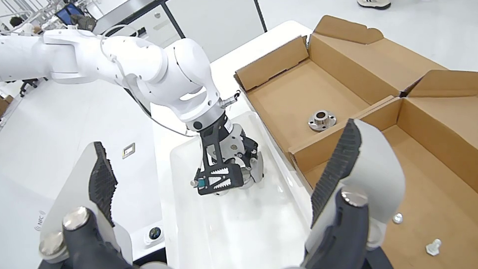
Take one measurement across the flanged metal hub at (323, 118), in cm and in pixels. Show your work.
Real span ~ 5.3 cm
Endpoints: (310, 127), (332, 114)
Apparent span = sqrt((332 - 310)**2 + (127 - 114)**2) = 26 px
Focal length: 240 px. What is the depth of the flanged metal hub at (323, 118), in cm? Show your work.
Distance from the camera = focal length * real span / apparent span = 240 * 5.3 / 26 = 48.9 cm
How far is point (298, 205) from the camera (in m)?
0.41
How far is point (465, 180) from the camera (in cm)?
33.2
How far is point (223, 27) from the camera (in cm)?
108.5
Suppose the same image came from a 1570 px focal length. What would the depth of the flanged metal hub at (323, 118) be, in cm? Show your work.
Distance from the camera = focal length * real span / apparent span = 1570 * 5.3 / 26 = 320.0 cm
